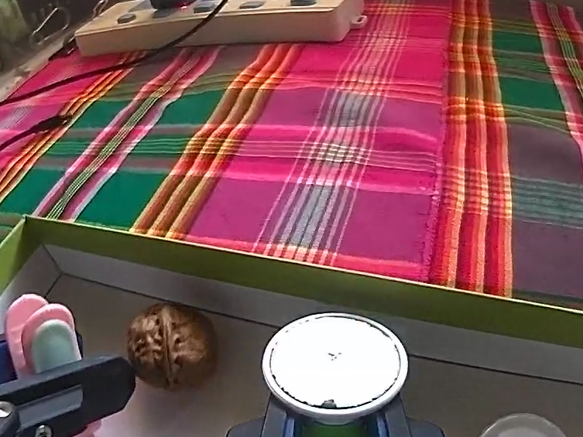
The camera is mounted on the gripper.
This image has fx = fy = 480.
For my lab report, what is the width of the round silver-white lid near (334, 368)? [meters] A rough figure will do.
0.03 metres.
As seen in the photo, which lies farther from the camera: the round silver-white lid near (334, 368) or the power strip near (321, 8)?
The power strip.
